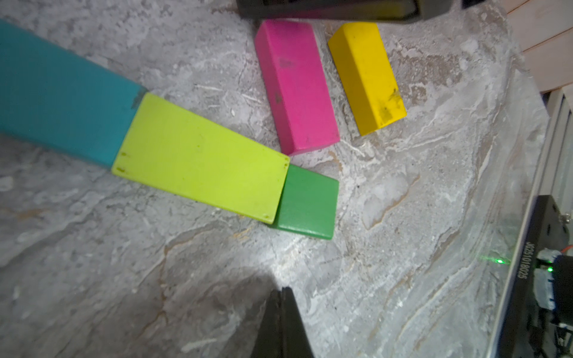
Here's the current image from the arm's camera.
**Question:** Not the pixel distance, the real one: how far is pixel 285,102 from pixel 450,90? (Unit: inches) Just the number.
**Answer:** 7.1

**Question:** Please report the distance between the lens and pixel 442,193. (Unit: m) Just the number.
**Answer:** 0.163

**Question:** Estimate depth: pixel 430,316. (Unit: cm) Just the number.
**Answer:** 14.3

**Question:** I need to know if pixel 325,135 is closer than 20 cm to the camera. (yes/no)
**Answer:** Yes

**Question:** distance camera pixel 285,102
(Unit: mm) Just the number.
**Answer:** 94

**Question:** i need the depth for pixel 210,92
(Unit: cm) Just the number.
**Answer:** 9.3

